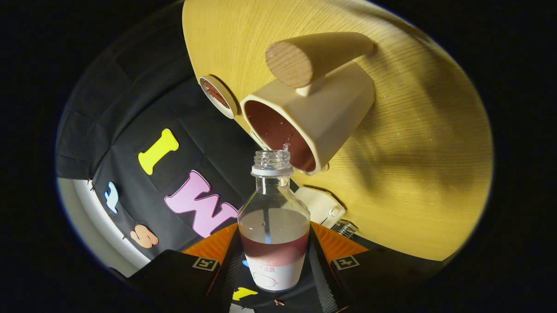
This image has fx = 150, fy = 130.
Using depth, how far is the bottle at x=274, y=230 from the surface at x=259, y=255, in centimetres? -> 3.4 cm
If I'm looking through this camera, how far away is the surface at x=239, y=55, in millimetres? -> 265 mm
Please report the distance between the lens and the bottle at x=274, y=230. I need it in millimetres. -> 98 mm
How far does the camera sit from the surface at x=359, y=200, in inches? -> 13.8 in
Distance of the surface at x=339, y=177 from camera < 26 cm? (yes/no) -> no
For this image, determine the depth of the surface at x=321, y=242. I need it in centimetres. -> 9.7 cm
